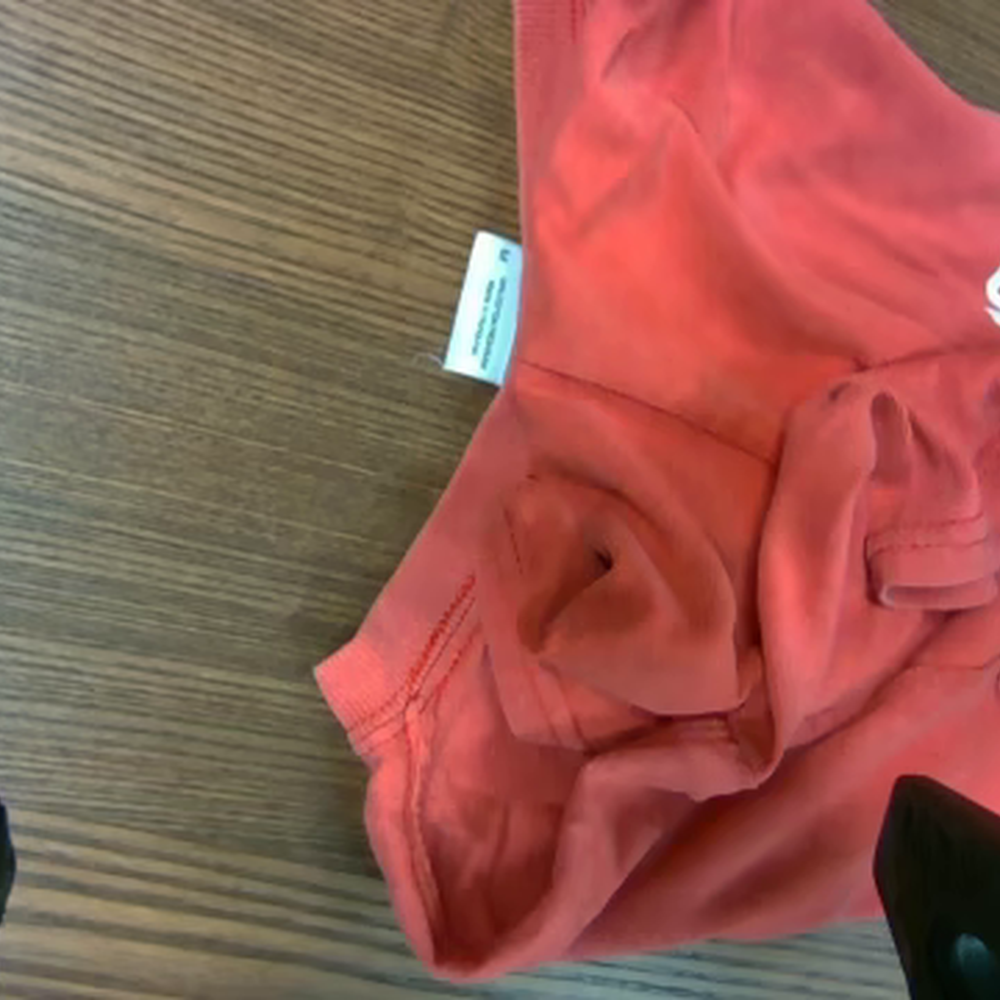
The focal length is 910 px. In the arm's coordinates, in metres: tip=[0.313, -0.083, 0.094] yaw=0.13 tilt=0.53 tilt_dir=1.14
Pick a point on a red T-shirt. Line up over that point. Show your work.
Red T-shirt: at (829, 556)
Going straight down, the gripper lands at: (301, 647)
Gap right in the image ≈ 0.115 m
Gap up in the image ≈ 0.021 m
Image right, in the arm's axes = (cos(yaw), sin(yaw)) = (cos(0.13), sin(0.13)) = (0.992, 0.130)
Image up, in the arm's axes = (-sin(yaw), cos(yaw)) = (-0.130, 0.992)
Move = gap right × image right + gap up × image up = 0.115 × (0.992, 0.130) + 0.021 × (-0.130, 0.992) = (0.111, 0.036) m
New position = tip + move = (0.313, -0.083) + (0.111, 0.036) = (0.424, -0.047) m
Distance to move = √(0.111² + 0.036²) = 0.117 m
Lined up already (within 0.02 m)? 0.117 ≥ 0.02, so no
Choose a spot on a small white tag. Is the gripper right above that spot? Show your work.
Small white tag: at (484, 331)
Going straight down, the gripper lands at: (301, 647)
Gap right in the image ≈ 0.041 m
Gap up in the image ≈ 0.071 m
Image right, in the arm's axes = (cos(yaw), sin(yaw)) = (cos(0.13), sin(0.13)) = (0.992, 0.130)
Image up, in the arm's axes = (-sin(yaw), cos(yaw)) = (-0.130, 0.992)
Move = gap right × image right + gap up × image up = 0.041 × (0.992, 0.130) + 0.071 × (-0.130, 0.992) = (0.031, 0.076) m
New position = tip + move = (0.313, -0.083) + (0.031, 0.076) = (0.344, -0.007) m
Distance to move = √(0.031² + 0.076²) = 0.082 m
Lined up (within 0.02 m)? 0.082 ≥ 0.02, so no
